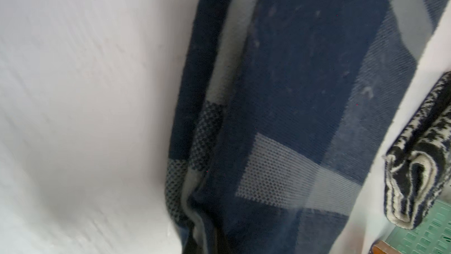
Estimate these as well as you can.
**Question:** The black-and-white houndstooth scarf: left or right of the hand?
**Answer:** right

